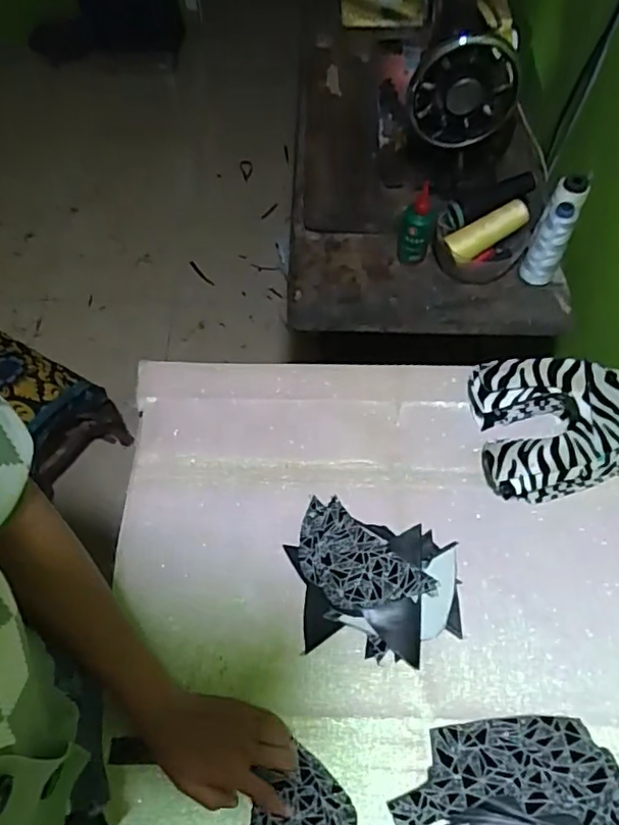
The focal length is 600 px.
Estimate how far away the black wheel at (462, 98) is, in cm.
76.9
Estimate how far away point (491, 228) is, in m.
0.79
